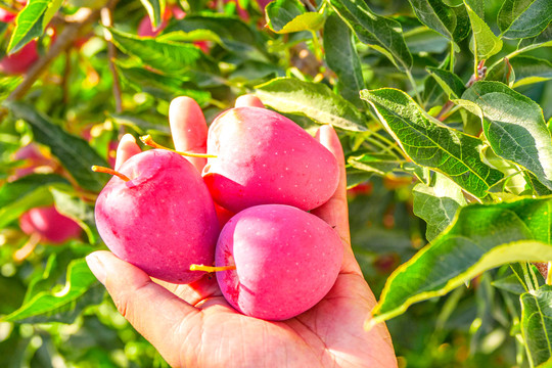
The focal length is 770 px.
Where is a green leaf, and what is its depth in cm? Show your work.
Position in the image: (432, 141)
Edges: (364, 90), (491, 185)
Size in the image = sqrt((491 - 364)**2 + (185 - 90)**2) = 159 px
Real size ~ 6.3 cm
Depth = focal length * real size / size in the image = 770 * 6.3 / 159 = 30.5 cm
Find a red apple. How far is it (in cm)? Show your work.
Position in the image: (267, 162)
Edges: (208, 145), (337, 181)
Size in the image = sqrt((337 - 208)**2 + (181 - 145)**2) = 134 px
Real size ~ 6.1 cm
Depth = focal length * real size / size in the image = 770 * 6.1 / 134 = 35.1 cm
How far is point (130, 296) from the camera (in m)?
0.33
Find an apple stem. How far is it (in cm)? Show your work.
Position in the image: (159, 146)
Edges: (140, 139), (216, 157)
Size in the image = sqrt((216 - 140)**2 + (157 - 139)**2) = 78 px
Real size ~ 3.5 cm
Depth = focal length * real size / size in the image = 770 * 3.5 / 78 = 34.6 cm
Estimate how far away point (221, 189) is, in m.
0.35
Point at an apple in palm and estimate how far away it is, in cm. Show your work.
Position in the image: (158, 216)
Edges: (127, 161), (195, 279)
Size in the image = sqrt((195 - 127)**2 + (279 - 161)**2) = 136 px
Real size ~ 5.9 cm
Depth = focal length * real size / size in the image = 770 * 5.9 / 136 = 33.4 cm
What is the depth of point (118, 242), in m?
0.33
